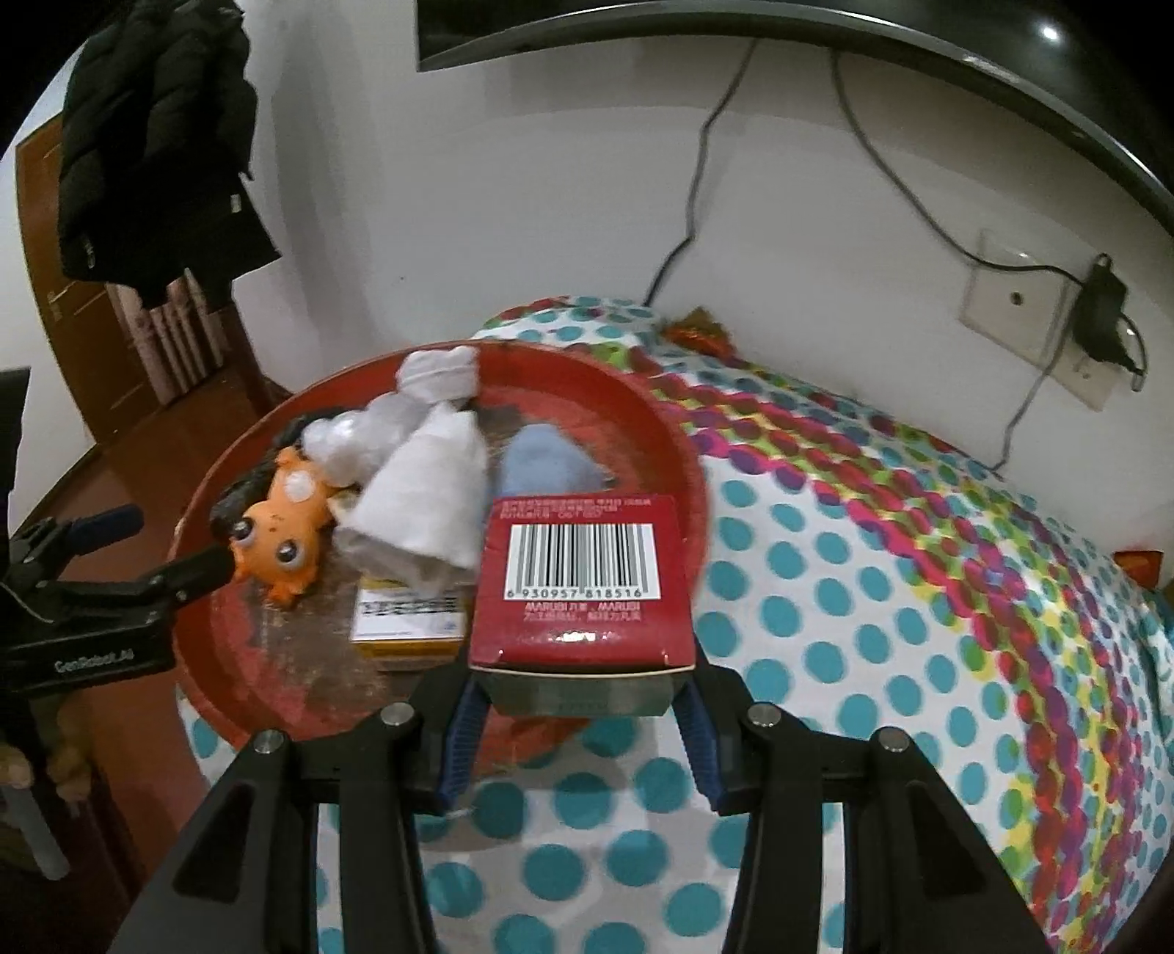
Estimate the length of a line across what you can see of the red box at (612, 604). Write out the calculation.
Real size ≈ 4.3 cm
Opposite edges: (475, 608), (689, 602)
Size in the image = √((689 - 475)² + (608 - 602)²) = 214 px
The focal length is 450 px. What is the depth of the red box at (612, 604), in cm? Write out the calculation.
Distance = focal length × real size / size in the image = 450 × 4.3 / 214 = 9.0 cm
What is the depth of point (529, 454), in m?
0.23
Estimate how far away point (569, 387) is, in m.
0.33
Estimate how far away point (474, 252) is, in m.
0.52
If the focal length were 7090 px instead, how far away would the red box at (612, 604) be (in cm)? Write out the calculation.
Distance = focal length × real size / size in the image = 7090 × 4.3 / 214 = 142.5 cm
